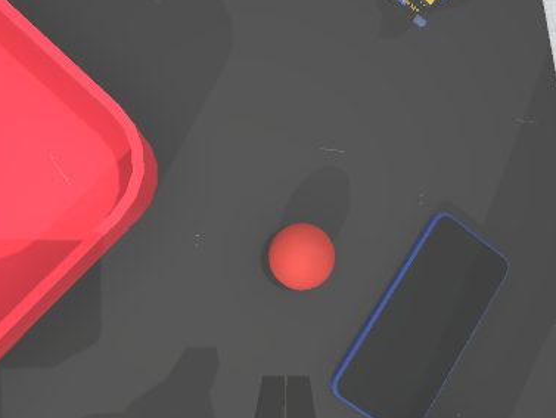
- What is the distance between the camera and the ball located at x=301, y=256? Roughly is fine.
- approximately 25 centimeters
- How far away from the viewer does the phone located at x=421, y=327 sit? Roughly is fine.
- approximately 29 centimeters
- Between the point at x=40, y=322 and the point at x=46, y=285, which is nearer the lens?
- the point at x=46, y=285
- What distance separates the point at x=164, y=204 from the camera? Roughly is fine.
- approximately 27 centimeters
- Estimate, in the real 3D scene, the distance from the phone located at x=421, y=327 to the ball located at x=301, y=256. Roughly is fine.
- approximately 11 centimeters
